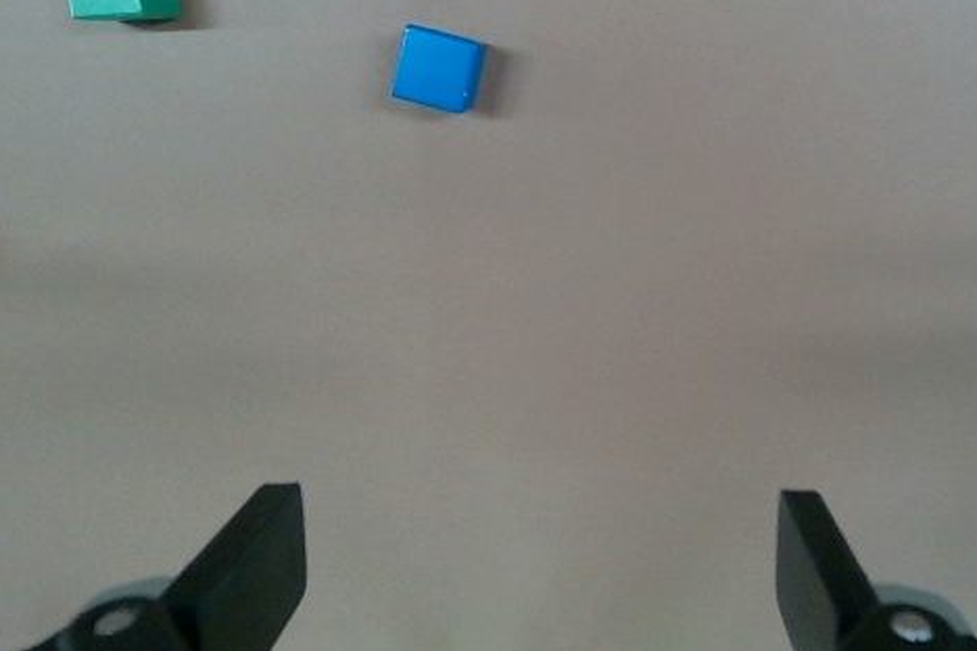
1. For alignment with the blue cube near (441,67), what lateral step should the arm take (millimetres)?
92 millimetres to the left
2. After going 800 millimetres forward, am I still short of the blue cube near (441,67)?
no
